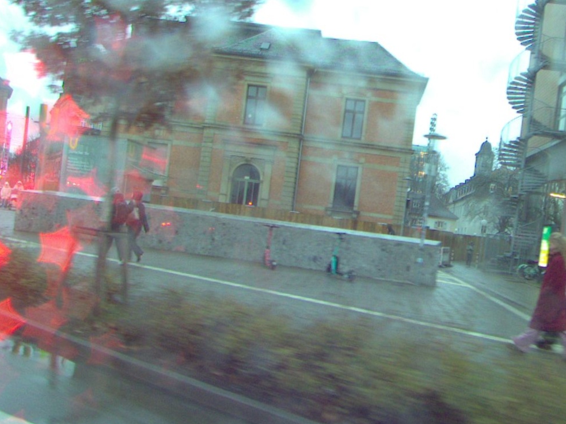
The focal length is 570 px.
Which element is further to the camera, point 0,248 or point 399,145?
point 399,145

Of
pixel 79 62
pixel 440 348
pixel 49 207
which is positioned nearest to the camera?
pixel 440 348

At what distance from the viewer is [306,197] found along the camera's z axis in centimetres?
3588

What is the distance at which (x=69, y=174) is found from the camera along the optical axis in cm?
2876

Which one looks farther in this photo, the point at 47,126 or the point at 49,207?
the point at 47,126

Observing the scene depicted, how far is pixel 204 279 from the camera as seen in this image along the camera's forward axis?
40.8ft

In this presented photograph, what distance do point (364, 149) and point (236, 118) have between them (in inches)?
318

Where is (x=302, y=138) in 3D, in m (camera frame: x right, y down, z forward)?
(1.25, -4.36, 35.30)

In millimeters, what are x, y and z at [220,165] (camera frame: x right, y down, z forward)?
(-3862, -2729, 36023)

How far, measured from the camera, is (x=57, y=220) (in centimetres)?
1996

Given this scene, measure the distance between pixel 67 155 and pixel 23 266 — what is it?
839 inches

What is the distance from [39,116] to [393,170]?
20821 millimetres

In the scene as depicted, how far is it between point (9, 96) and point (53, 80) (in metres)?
7.85

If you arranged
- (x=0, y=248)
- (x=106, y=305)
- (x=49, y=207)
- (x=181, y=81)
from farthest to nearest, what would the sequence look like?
(x=49, y=207) → (x=0, y=248) → (x=106, y=305) → (x=181, y=81)

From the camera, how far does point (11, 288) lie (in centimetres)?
868

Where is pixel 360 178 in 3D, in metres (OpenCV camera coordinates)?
(4.89, -2.00, 35.41)

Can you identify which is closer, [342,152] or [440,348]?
[440,348]

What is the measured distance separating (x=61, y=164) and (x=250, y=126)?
11.6m

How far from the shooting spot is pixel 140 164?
29.3 meters

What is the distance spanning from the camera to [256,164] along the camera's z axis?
117 feet

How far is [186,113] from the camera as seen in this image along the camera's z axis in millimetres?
7523

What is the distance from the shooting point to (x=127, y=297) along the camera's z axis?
782cm

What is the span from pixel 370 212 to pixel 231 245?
60.9 feet
